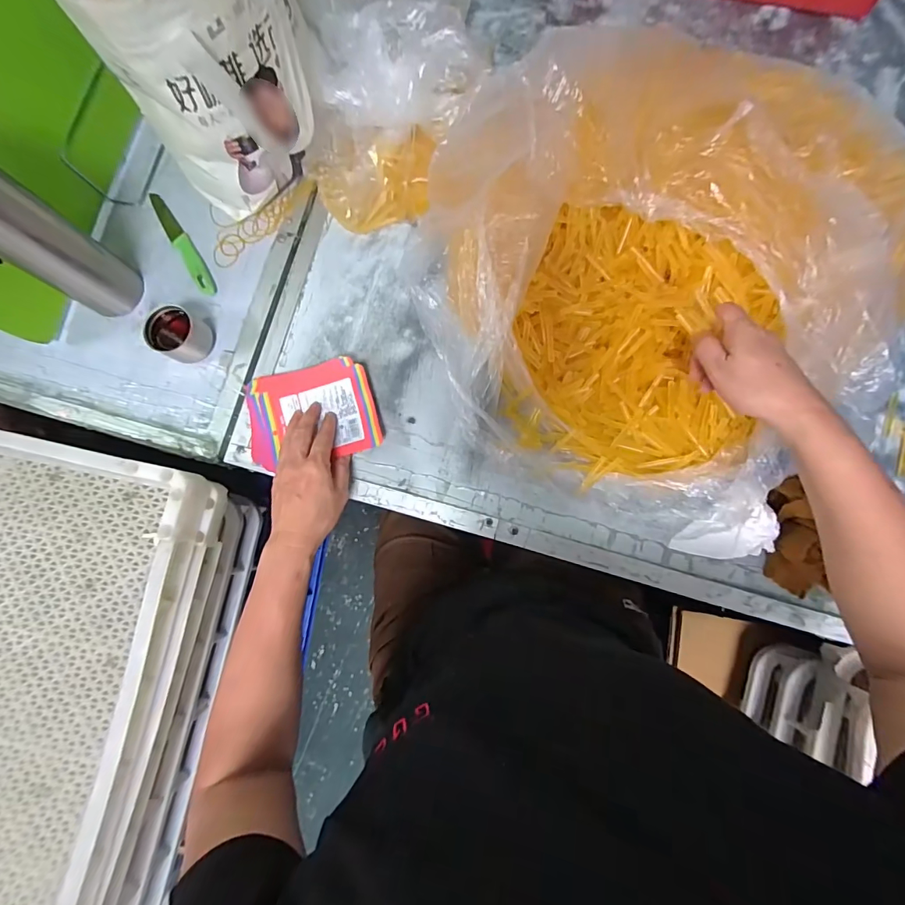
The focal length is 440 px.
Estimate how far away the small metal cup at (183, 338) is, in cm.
55.3
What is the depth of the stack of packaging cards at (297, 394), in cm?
54.7
